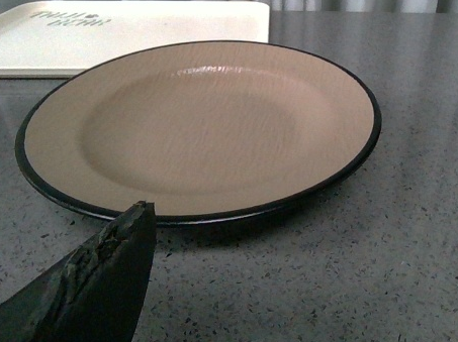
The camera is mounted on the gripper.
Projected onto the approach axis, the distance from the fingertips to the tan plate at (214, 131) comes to 6.9 inches.
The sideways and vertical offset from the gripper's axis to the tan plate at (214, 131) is 2.1 inches left and 3.3 inches down.
